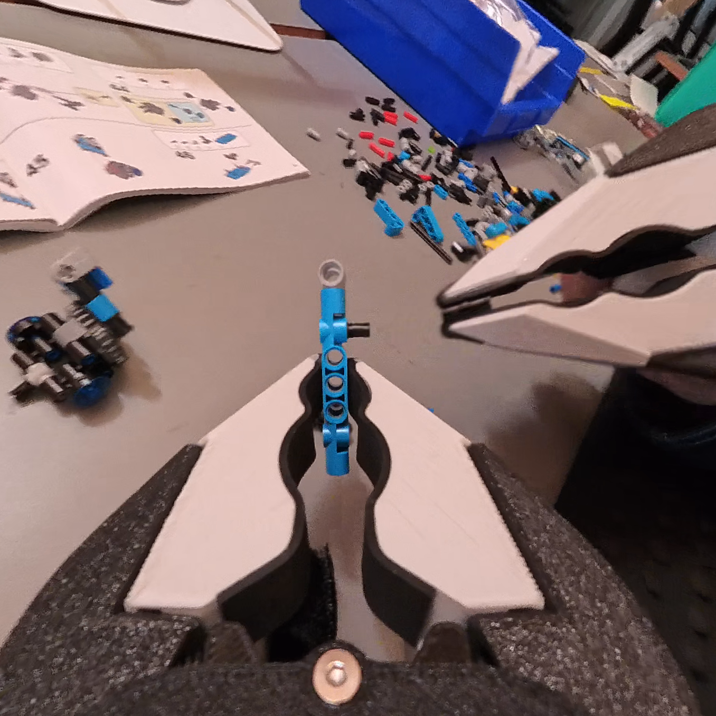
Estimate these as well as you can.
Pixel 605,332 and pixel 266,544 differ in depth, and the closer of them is pixel 266,544.
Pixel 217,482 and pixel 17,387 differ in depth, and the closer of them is pixel 217,482.
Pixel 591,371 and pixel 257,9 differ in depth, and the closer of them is pixel 591,371.
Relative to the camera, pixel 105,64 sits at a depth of 30.2 cm.
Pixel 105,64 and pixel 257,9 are 26.0 cm apart.
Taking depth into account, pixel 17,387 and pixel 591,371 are 36.3 cm apart.
